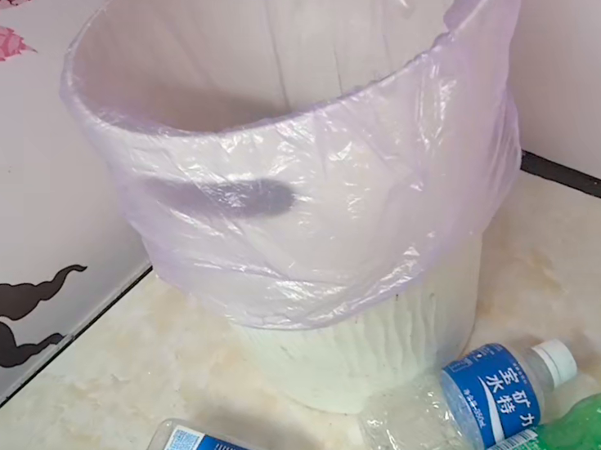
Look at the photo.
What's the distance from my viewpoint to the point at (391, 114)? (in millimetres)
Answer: Its depth is about 237 millimetres.
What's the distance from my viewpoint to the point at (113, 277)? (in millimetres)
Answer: Its depth is about 687 millimetres.
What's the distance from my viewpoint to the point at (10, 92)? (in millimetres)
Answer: Its depth is about 528 millimetres.
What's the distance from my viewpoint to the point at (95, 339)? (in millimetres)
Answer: Its depth is about 590 millimetres.
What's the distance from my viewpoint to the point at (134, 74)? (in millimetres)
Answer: Its depth is about 400 millimetres.
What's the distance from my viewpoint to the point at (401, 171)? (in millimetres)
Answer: Its depth is about 248 millimetres.
